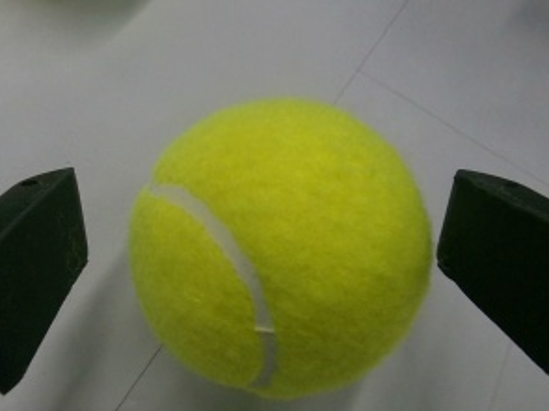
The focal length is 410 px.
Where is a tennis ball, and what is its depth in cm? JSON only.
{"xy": [281, 231], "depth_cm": 6.5}
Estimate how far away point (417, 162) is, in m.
0.154
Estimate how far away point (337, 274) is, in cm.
6.5
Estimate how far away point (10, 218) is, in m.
0.070
